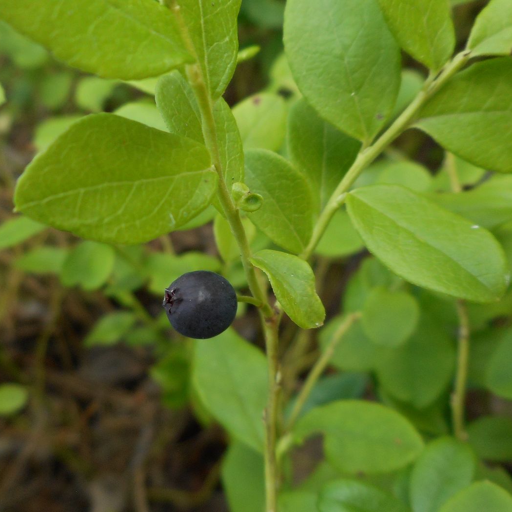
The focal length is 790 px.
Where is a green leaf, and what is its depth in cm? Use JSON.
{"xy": [117, 182], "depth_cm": 8.3}
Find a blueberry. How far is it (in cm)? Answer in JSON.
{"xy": [200, 305], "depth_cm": 9.3}
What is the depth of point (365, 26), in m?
0.11
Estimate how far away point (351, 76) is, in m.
0.11
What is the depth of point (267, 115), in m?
0.14
